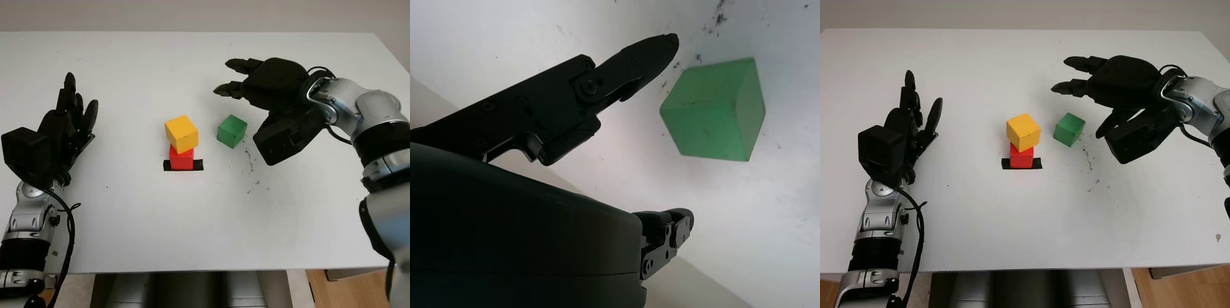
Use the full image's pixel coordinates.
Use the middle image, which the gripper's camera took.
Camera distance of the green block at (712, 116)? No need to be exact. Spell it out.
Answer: Fifteen centimetres
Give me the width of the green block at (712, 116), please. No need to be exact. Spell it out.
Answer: Seven centimetres
